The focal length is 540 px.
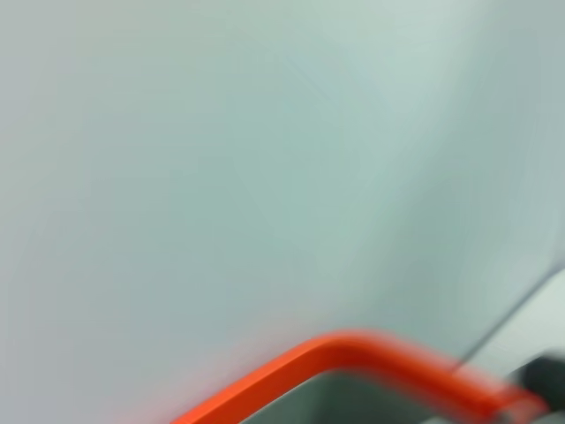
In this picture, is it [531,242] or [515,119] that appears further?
[531,242]

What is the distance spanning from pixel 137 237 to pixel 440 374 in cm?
20.0

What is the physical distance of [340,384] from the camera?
0.362 meters

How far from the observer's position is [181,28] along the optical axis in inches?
9.13

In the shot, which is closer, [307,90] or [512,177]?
[307,90]

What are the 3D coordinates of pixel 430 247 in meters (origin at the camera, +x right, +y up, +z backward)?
(0.134, -0.028, -0.471)

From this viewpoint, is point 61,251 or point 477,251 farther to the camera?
point 477,251

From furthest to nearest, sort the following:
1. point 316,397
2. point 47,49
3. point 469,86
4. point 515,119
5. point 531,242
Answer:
point 531,242 > point 515,119 > point 469,86 > point 316,397 > point 47,49

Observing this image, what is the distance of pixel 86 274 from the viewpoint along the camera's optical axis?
236mm

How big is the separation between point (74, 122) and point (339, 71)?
6.35 inches

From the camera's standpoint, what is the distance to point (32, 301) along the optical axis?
0.222 m

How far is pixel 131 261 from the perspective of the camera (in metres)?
0.251

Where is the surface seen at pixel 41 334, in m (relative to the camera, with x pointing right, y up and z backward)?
(-0.099, -0.050, -0.230)

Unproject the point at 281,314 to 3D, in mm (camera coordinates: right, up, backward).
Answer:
(3, -64, -345)

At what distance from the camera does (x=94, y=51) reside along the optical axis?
20.9cm

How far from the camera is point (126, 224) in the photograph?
24.2 cm

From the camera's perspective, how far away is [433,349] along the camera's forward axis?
1.768 feet

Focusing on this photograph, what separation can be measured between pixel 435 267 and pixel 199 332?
0.268 m

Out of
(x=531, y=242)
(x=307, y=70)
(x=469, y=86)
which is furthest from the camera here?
(x=531, y=242)

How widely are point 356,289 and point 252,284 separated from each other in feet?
0.370

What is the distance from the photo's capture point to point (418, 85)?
37.8cm

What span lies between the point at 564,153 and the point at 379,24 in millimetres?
436

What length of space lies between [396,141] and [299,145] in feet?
0.335
